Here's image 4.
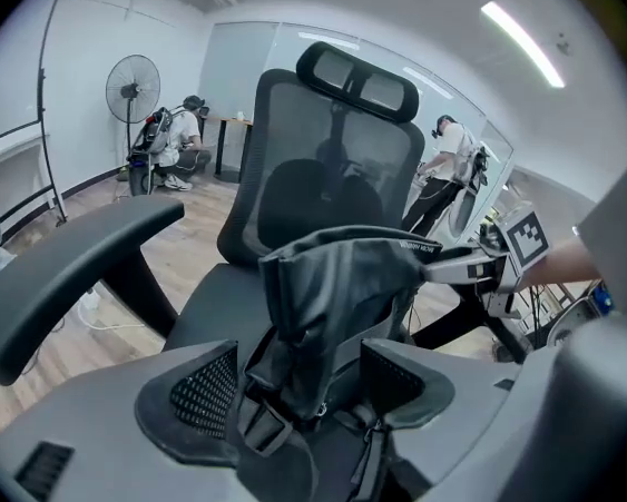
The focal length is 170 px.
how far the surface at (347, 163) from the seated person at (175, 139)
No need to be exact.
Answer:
~166cm
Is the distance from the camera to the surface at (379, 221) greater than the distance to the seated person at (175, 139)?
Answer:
no
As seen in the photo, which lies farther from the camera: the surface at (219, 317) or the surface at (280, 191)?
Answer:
the surface at (280, 191)
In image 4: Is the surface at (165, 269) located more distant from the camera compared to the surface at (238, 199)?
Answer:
yes
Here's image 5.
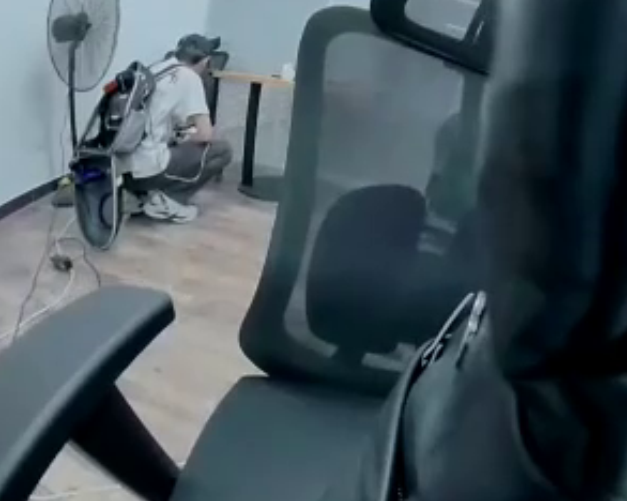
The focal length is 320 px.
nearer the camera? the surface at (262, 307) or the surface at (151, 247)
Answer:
the surface at (262, 307)
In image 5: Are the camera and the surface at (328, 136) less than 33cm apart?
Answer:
no
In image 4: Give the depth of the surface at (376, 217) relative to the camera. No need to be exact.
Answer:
~45cm
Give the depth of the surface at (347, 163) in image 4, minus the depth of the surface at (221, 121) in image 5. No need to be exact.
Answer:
-274cm
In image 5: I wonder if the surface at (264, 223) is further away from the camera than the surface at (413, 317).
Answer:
yes
